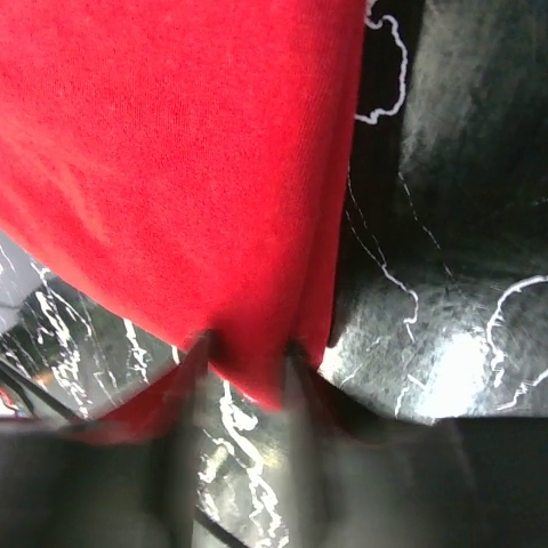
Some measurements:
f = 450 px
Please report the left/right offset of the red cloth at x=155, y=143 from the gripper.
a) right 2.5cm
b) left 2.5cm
b)

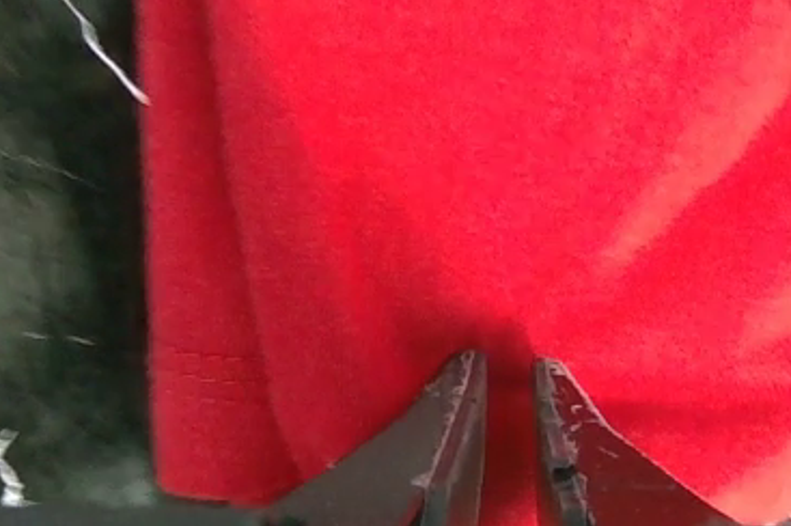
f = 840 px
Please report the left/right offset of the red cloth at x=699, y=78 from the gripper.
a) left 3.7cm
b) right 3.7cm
b)

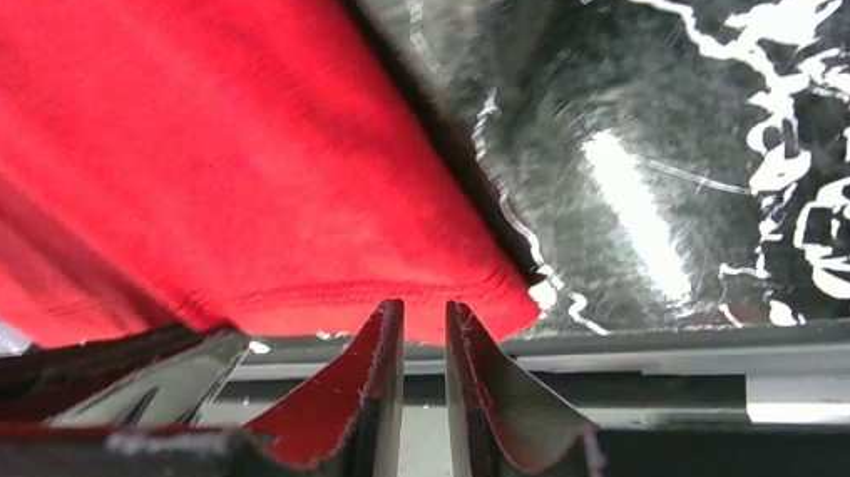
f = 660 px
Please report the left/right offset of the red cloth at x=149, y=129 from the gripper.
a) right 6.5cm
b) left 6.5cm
b)

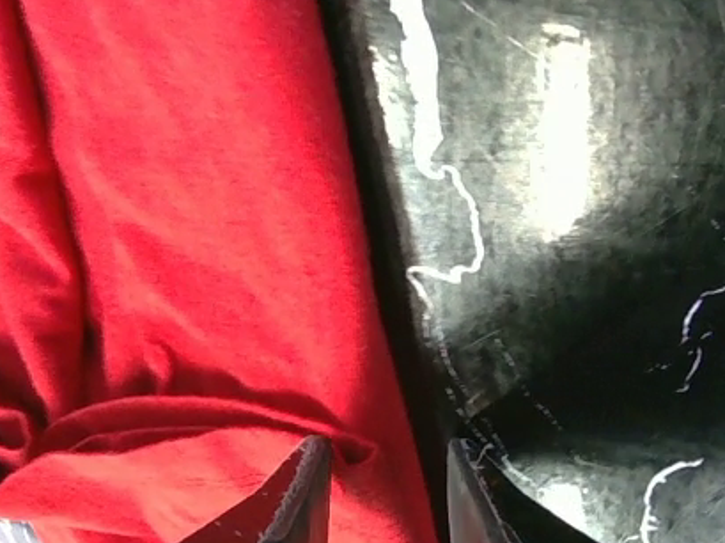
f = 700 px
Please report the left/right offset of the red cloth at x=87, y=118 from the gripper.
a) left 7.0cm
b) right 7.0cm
a)

